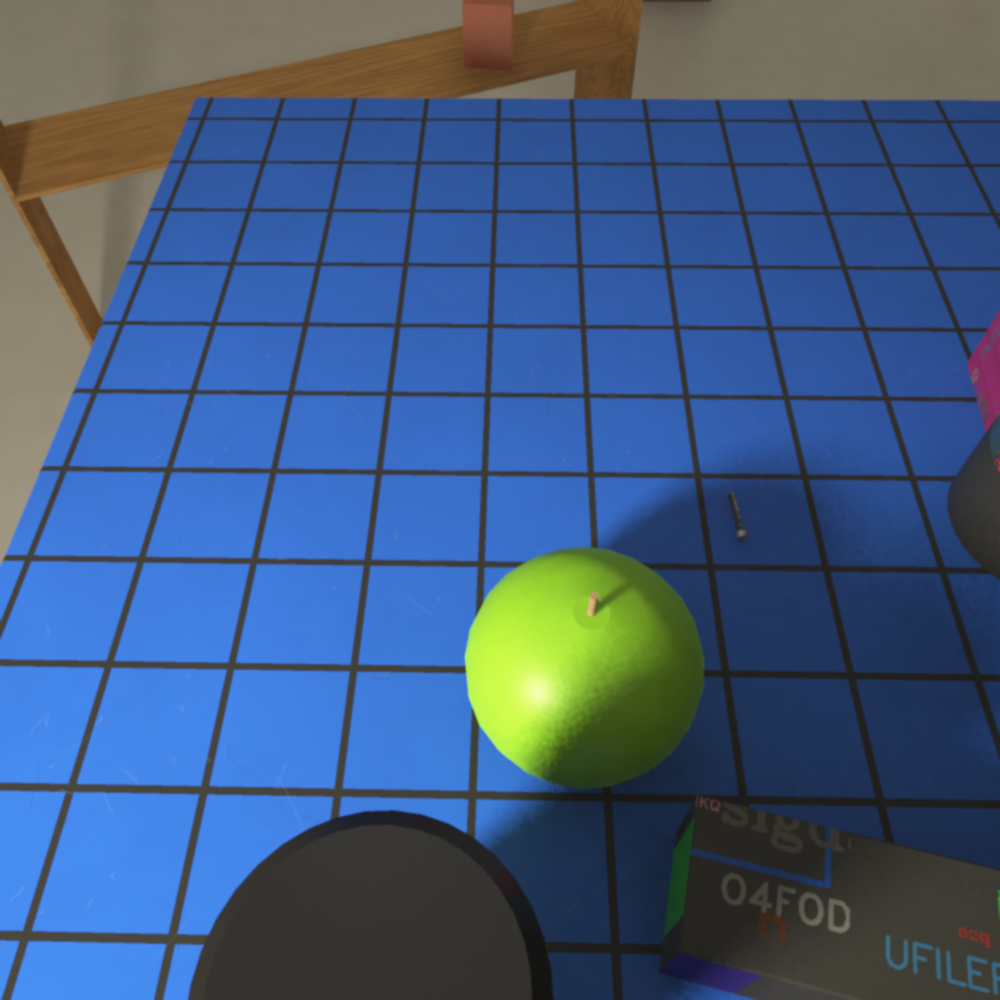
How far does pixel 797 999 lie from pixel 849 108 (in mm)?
503

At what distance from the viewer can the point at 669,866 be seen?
279 millimetres

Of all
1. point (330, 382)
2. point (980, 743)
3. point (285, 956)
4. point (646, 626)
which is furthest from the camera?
point (330, 382)

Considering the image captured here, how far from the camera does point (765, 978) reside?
0.749ft

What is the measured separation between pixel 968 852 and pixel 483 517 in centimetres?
20.8

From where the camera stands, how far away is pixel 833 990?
22.4 cm

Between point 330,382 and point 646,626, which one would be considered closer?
point 646,626

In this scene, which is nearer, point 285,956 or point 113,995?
point 285,956

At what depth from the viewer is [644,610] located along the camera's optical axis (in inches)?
10.09

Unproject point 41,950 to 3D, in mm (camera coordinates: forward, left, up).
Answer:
(266, 141, -139)

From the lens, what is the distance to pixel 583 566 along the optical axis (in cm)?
26.6

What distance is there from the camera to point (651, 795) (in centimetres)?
29.3

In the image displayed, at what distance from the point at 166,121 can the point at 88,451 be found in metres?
0.870

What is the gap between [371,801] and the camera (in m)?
0.292

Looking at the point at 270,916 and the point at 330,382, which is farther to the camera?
the point at 330,382

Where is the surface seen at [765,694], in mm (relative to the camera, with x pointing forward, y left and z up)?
(313, -96, -71)

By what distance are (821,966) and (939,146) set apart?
473 millimetres

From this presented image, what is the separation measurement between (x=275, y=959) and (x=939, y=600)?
0.920 feet

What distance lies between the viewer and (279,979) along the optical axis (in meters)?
0.154

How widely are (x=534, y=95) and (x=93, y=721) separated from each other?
5.496ft

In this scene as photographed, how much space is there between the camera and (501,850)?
0.283 metres

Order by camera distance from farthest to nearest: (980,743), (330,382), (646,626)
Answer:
1. (330,382)
2. (980,743)
3. (646,626)

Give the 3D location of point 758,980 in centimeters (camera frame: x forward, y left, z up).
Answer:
(23.3, -7.0, -12.9)
